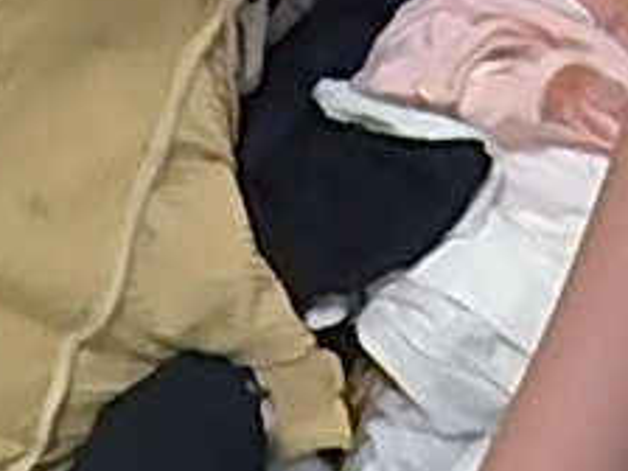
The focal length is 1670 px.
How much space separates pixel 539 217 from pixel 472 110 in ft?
0.159

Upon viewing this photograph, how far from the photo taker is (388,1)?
687mm

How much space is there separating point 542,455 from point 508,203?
19.4 cm

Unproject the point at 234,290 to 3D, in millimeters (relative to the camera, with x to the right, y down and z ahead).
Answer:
(-29, 20, 603)

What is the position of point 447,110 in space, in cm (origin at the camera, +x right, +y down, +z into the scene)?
(5.0, -4.7, 62.6)

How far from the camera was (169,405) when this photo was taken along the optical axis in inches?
24.18

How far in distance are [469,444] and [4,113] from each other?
216mm

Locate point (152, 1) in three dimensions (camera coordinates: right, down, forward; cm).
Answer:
(-5.5, -8.0, 57.9)

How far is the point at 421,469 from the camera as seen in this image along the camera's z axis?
629mm

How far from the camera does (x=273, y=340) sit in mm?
617

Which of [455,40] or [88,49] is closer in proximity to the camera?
[88,49]

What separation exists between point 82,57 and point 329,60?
150 mm

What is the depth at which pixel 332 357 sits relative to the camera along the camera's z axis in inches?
25.00

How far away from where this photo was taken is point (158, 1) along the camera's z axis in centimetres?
58.1

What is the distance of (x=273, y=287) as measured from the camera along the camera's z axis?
612 millimetres

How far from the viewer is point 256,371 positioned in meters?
0.624

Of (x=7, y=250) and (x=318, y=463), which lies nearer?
(x=7, y=250)

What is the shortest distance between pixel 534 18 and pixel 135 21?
0.519 ft

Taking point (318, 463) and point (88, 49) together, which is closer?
point (88, 49)

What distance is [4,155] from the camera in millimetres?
555

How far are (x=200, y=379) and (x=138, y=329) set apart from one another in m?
0.034
